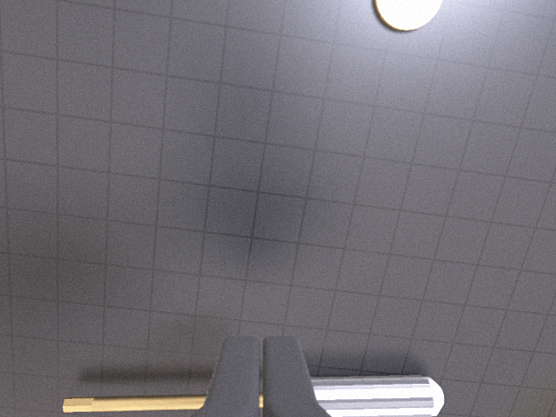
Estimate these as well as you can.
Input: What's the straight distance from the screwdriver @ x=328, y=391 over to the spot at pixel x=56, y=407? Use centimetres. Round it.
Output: 10 cm
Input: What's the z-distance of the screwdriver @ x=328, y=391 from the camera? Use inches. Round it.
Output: 5 in
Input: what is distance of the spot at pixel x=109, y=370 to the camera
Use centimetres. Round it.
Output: 14 cm
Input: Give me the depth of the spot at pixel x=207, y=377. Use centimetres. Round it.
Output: 15 cm
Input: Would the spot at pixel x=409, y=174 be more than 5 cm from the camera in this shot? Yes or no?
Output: yes
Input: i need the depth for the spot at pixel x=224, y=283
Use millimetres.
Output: 135 mm
